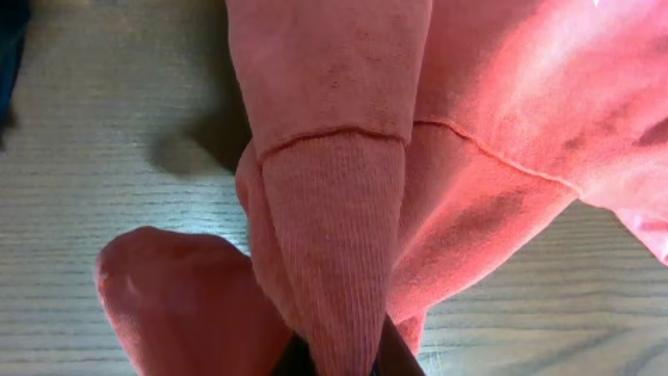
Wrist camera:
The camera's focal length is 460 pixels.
the depth at the point at (205,223)?
0.222 m.
How far from the point at (146,63) is the point at (149,104)?
0.018 m.
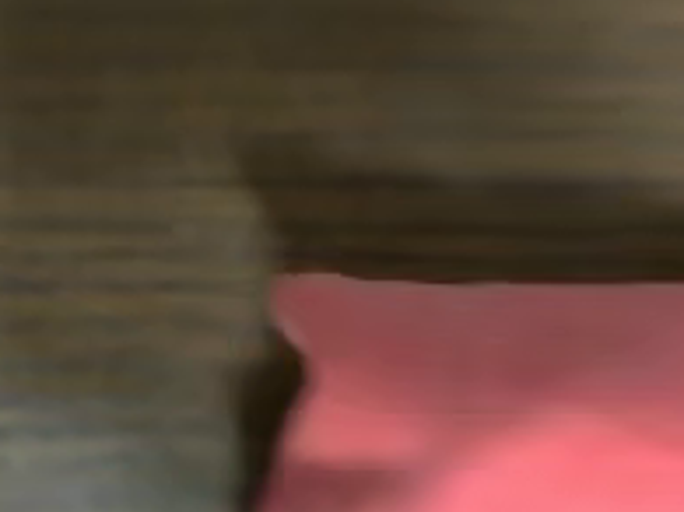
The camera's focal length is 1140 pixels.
the depth at the point at (492,303)?
0.177 m.
How far from the point at (89,194) is the point at (492,303)?
0.064 m.
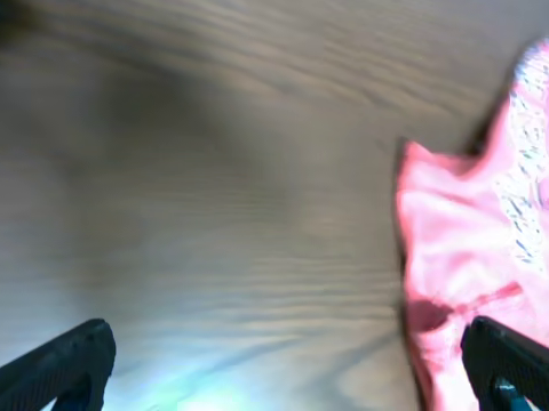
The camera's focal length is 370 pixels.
the depth at the point at (150,202)?
0.240 m.
How far from the point at (238,328) is the point at (249,287)?
0.028 m.
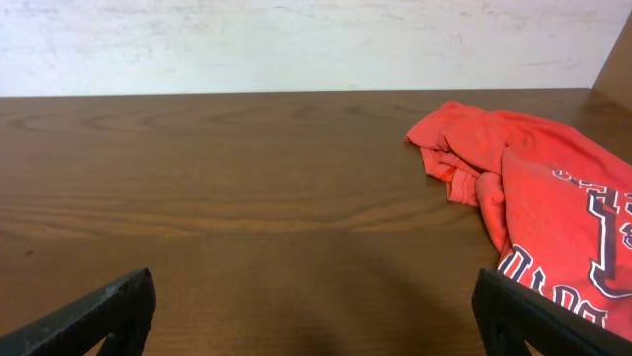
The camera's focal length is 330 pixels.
the depth at the point at (270,254)?
0.298 m.
How far from the point at (183,250) is the point at (314,23)?
0.412 m.
